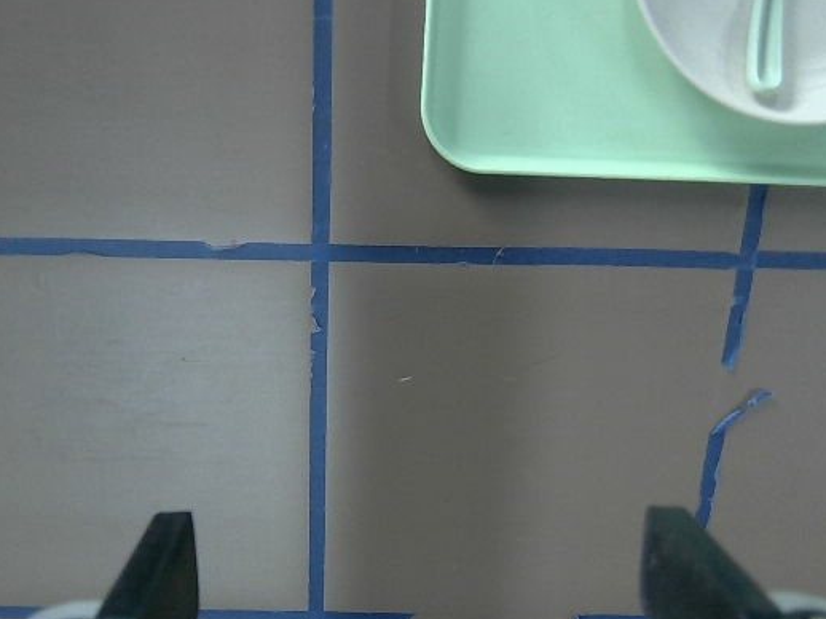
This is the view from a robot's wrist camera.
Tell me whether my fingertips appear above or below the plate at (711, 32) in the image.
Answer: Below
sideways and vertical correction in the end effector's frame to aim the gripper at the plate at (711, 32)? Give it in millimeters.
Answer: 162 mm right; 151 mm up
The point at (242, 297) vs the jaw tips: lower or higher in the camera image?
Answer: Higher
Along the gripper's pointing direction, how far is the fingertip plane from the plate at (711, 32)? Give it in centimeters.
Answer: Roughly 26.4 cm
